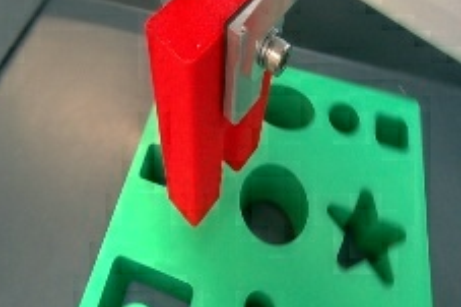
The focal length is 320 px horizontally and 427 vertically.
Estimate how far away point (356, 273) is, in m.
0.221
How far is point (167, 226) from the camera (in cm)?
24.3
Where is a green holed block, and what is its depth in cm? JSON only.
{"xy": [319, 242], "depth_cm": 23.2}
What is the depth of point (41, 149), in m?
0.336
